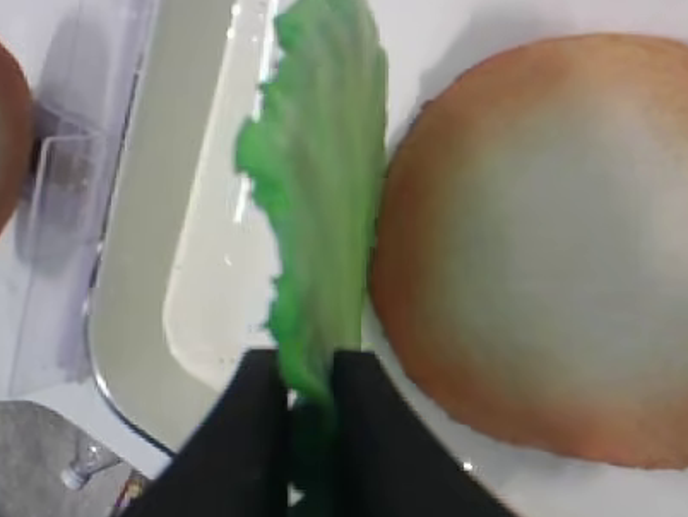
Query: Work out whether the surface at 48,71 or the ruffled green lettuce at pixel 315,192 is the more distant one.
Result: The surface at 48,71, by depth.
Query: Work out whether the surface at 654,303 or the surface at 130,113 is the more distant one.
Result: The surface at 130,113, by depth.
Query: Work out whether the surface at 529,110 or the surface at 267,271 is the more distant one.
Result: The surface at 267,271, by depth.
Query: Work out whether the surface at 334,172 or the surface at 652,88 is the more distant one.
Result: The surface at 652,88, by depth.
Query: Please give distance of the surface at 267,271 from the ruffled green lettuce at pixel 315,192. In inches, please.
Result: Roughly 5.2 inches.
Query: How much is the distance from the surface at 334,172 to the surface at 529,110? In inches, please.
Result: Straight line: 2.9 inches.
